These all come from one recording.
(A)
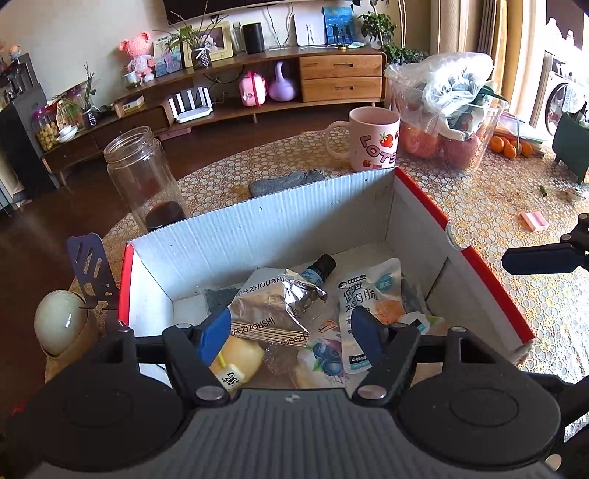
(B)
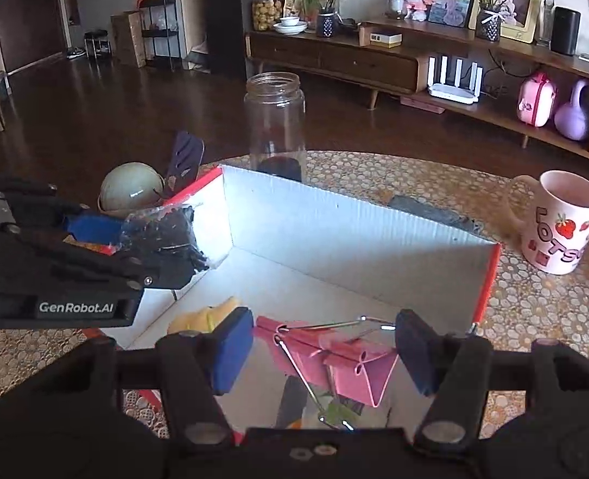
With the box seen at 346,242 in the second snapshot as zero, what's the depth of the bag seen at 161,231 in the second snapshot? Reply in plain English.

-144 mm.

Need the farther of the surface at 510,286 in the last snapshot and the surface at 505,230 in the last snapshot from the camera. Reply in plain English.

Probably the surface at 505,230 in the last snapshot.

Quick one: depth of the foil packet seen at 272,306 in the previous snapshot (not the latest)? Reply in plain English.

Roughly 214 mm.

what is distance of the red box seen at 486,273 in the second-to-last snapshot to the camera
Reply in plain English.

About 165 mm.

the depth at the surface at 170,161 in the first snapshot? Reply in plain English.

Depth: 1480 mm.

